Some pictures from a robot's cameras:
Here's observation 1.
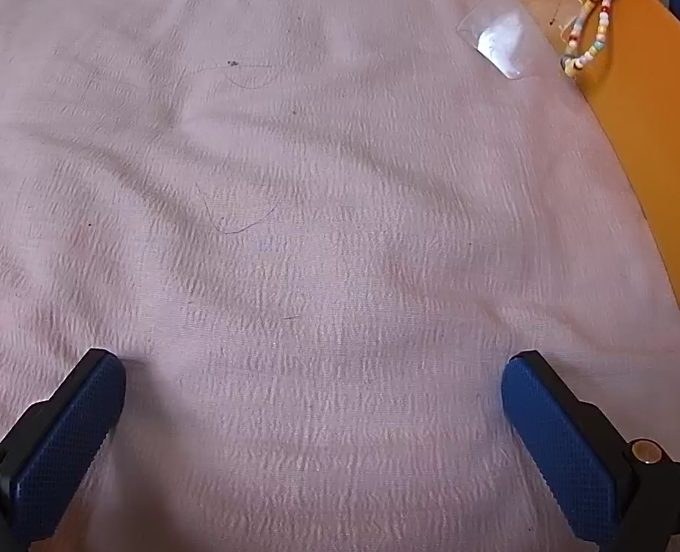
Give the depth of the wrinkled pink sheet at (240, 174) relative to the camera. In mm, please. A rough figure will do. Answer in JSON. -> {"estimate_mm": 134}
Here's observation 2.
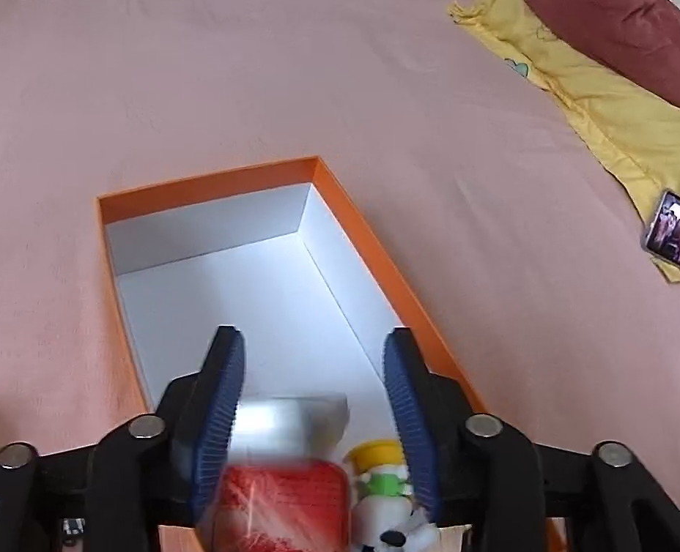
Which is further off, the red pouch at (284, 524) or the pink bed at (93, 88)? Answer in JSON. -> {"estimate": "pink bed"}
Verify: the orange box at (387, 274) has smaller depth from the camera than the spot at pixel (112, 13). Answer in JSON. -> {"estimate": true}
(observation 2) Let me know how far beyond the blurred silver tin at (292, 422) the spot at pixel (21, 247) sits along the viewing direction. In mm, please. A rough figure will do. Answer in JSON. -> {"estimate_mm": 68}
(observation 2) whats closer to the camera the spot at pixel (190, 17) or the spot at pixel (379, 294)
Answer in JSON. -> {"estimate": "spot at pixel (379, 294)"}
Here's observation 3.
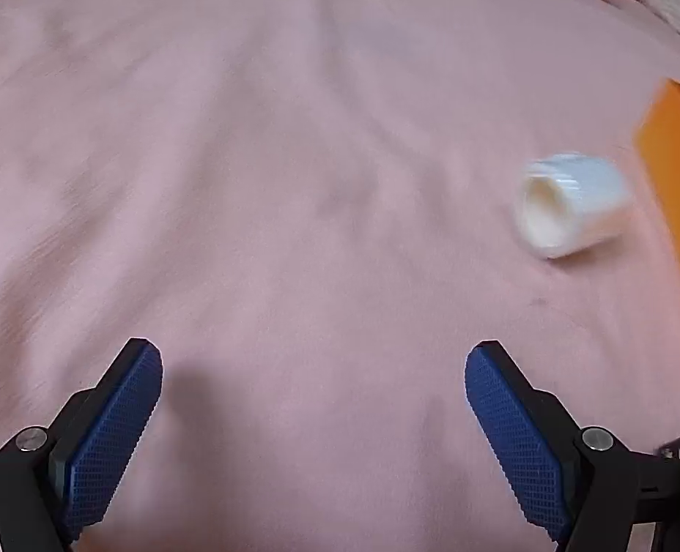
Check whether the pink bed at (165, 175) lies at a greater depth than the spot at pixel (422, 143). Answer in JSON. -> {"estimate": false}
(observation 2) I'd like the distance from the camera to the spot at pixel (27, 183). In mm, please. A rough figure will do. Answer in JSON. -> {"estimate_mm": 257}
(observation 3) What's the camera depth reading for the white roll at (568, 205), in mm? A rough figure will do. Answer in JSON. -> {"estimate_mm": 166}
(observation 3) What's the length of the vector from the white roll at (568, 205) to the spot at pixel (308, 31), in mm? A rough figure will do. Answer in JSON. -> {"estimate_mm": 211}
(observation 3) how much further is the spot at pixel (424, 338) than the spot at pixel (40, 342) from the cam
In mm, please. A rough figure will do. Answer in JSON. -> {"estimate_mm": 41}
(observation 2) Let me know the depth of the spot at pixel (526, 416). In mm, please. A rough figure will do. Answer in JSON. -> {"estimate_mm": 261}
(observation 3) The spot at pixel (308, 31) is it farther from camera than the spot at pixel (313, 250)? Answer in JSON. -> {"estimate": true}
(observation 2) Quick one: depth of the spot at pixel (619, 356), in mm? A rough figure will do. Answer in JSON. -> {"estimate_mm": 315}
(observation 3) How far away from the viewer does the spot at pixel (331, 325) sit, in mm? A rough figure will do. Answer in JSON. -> {"estimate_mm": 150}
